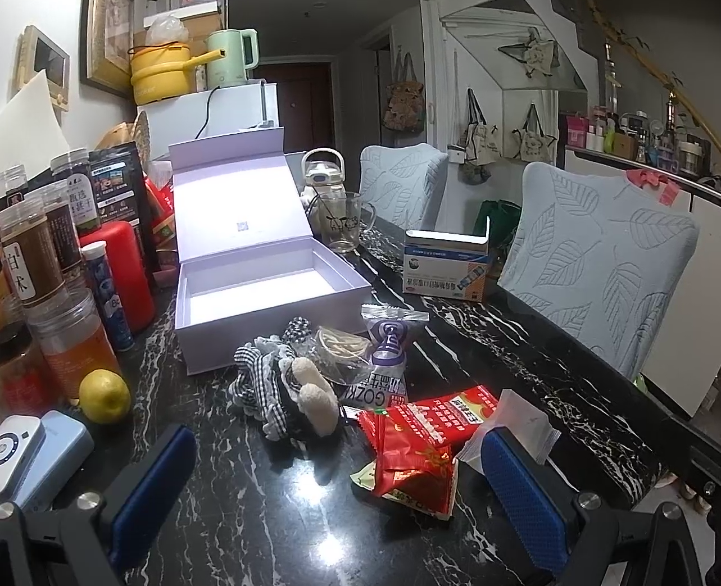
i need the depth for the point at (x=385, y=452)
No need to be exact. 0.2 m, roughly.
Tell me the distance from the viewpoint to the point at (x=474, y=384). No need to be exact. The depth is 0.3 m.
What's the range from the camera to the point at (x=506, y=214)? No need to be exact. Roughly 2.1 m.
What depth would a depth sensor at the camera report for the point at (x=493, y=236)? No need to be exact. About 2.2 m from the camera.
Is the point at (x=449, y=45) farther from the camera than the point at (x=236, y=410), or is it the other way around? That would be the point at (x=449, y=45).
Distance of the point at (x=476, y=196) from the lens? No need to be exact. I'd estimate 2.3 m.
